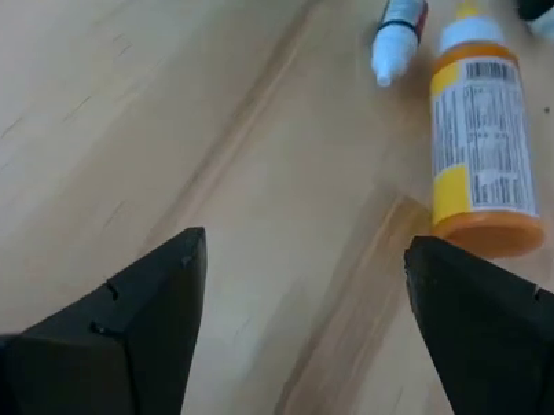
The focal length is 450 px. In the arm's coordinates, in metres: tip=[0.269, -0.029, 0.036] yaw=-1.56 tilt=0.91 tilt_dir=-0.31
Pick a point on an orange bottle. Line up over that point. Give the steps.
Orange bottle: at (485, 146)
Going straight down, the gripper lands at: (262, 283)
Error right in the image ≈ 0.070 m
Error up in the image ≈ 0.046 m
Image right, in the arm's axes = (cos(yaw), sin(yaw)) = (cos(-1.56), sin(-1.56)) = (0.011, -1.000)
Image up, in the arm's axes = (-sin(yaw), cos(yaw)) = (1.000, 0.011)
Move = error right × image right + error up × image up = 0.070 × (0.011, -1.000) + 0.046 × (1.000, 0.011) = (0.047, -0.069) m
Target = tip + move = (0.269, -0.029) + (0.047, -0.069) = (0.316, -0.098) m
Distance to move = √(0.047² + (-0.069)²) = 0.083 m
Lined up to begin with (within 0.02 m)? 0.083 ≥ 0.02, so no
